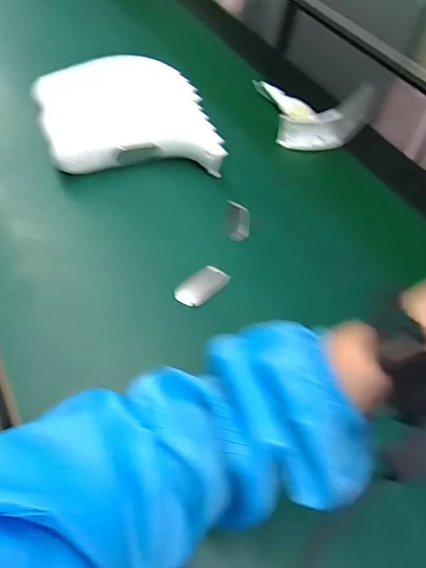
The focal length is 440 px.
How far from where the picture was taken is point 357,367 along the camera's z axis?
227 millimetres

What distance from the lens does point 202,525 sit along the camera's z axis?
24.6cm

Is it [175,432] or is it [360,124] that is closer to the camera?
[175,432]

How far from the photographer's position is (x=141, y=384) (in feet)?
0.906

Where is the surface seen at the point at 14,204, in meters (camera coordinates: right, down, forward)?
(-0.250, -0.100, 0.542)

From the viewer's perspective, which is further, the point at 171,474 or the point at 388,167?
the point at 388,167

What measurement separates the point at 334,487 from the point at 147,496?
0.096 meters

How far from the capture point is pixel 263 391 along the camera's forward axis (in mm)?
228

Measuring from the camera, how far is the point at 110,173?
0.565 m

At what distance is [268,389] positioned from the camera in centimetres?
22.7

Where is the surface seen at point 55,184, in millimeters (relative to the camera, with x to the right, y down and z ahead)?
(-200, -127, 550)

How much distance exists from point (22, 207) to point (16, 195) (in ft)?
0.051

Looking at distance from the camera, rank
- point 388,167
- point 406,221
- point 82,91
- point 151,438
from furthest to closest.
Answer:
point 388,167, point 406,221, point 82,91, point 151,438

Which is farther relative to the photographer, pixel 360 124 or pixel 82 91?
pixel 360 124

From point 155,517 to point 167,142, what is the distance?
1.451 feet

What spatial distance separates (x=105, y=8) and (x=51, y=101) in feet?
1.725

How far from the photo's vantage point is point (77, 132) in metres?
0.536

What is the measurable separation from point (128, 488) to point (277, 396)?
0.090m

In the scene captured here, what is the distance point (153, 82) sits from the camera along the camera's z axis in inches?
24.08

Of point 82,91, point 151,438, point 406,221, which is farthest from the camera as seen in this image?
point 406,221

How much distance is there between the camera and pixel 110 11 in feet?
3.073

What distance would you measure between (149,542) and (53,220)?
437 millimetres

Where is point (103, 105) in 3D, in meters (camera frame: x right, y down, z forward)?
(-0.144, -0.233, 0.568)
